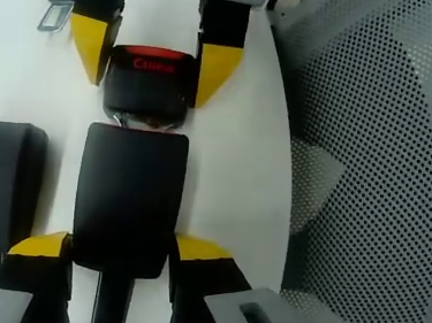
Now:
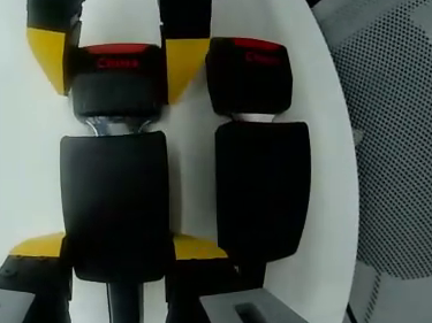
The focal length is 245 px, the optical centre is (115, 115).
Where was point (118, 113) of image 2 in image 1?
moved
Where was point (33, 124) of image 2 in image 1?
out of view
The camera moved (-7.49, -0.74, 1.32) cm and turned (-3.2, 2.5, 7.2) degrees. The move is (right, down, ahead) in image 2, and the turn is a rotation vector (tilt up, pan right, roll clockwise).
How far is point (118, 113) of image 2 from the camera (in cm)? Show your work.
In image 1: it moved, so can't triangulate
Depth ≈ 12.8 cm
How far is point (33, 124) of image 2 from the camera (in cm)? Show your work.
In image 1: out of view, so can't triangulate
Depth ≈ 15.1 cm
